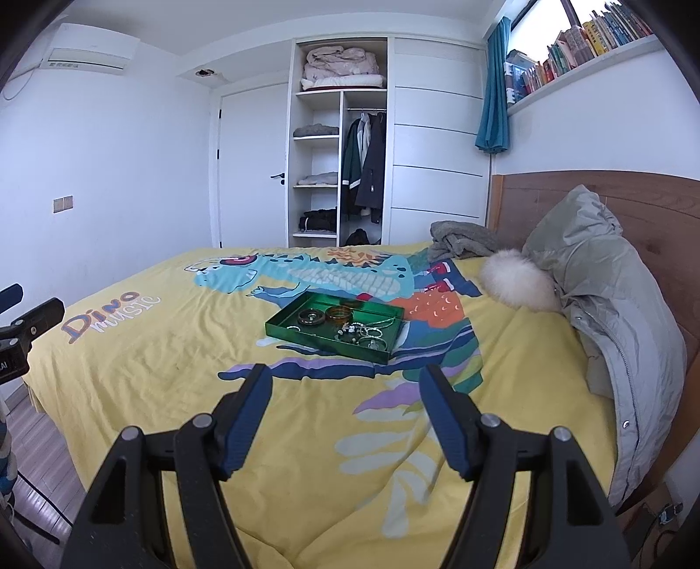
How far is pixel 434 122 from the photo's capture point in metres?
1.478

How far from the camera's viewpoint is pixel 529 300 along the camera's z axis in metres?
0.504

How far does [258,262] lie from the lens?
117.0 centimetres

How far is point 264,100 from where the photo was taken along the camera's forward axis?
2.071 m

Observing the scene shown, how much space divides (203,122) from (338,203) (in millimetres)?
1896

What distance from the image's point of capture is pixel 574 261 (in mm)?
352

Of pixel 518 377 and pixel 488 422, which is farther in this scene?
pixel 518 377

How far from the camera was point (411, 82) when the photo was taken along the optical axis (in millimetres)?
1381

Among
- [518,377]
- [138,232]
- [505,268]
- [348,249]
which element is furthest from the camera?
[138,232]

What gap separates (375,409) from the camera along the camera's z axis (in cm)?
42.0

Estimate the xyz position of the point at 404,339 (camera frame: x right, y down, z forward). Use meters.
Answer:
(0.136, 0.105, 0.611)

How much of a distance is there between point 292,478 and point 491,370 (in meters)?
0.347

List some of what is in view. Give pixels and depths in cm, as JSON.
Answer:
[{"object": "yellow dinosaur duvet", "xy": [175, 346], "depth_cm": 55.2}]

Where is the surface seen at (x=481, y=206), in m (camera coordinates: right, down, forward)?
(0.943, -0.617, 1.636)

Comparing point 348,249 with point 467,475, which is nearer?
point 467,475

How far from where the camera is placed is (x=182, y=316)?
0.693m

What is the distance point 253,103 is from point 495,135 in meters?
2.257

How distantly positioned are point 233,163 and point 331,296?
7.776ft
